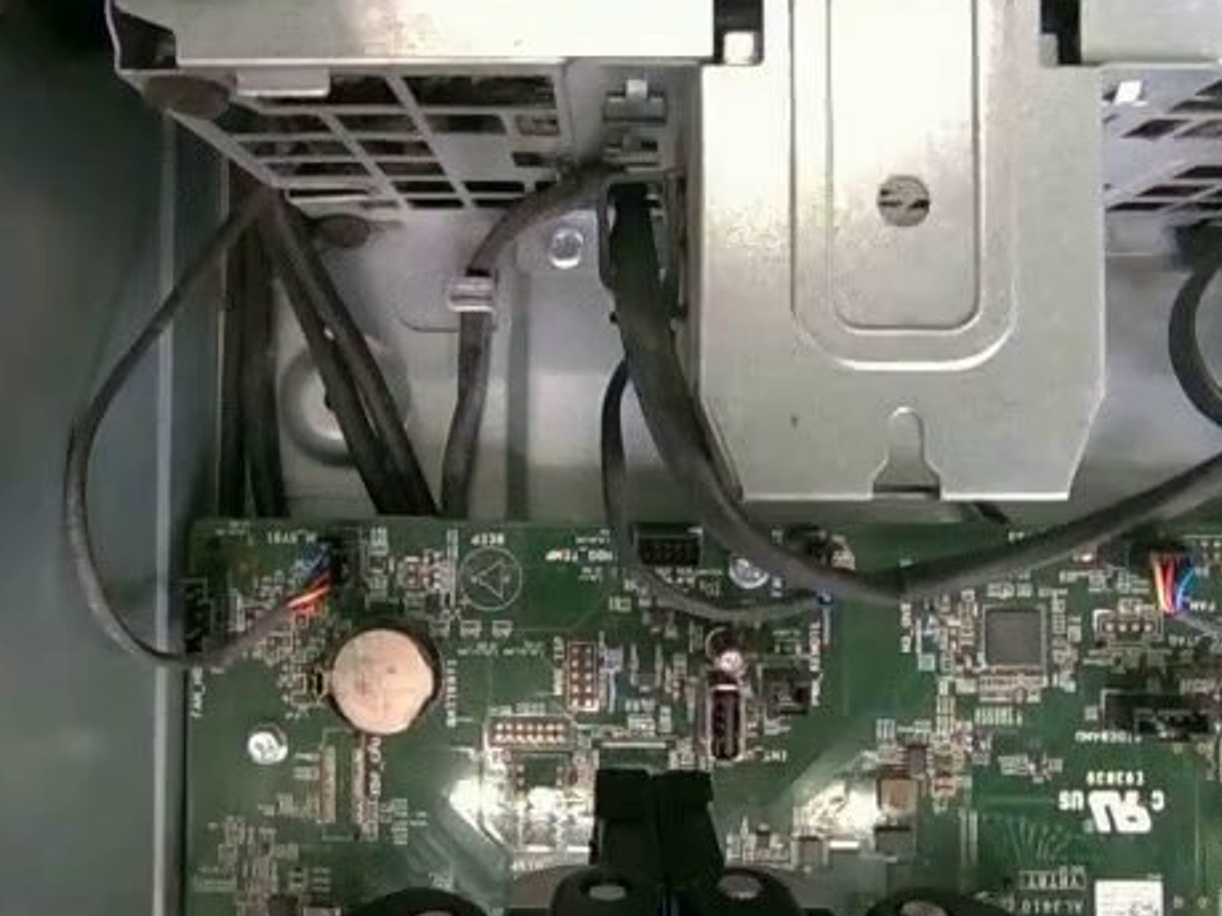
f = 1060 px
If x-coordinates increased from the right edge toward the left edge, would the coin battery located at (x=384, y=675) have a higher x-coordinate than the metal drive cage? yes
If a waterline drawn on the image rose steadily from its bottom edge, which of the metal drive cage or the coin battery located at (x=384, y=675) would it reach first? the coin battery
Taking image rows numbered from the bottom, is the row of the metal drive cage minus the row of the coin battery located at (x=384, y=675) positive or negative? positive
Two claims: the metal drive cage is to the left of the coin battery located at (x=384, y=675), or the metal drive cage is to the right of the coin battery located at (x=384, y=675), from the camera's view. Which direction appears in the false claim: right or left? left
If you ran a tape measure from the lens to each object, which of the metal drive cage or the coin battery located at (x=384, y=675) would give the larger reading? the coin battery
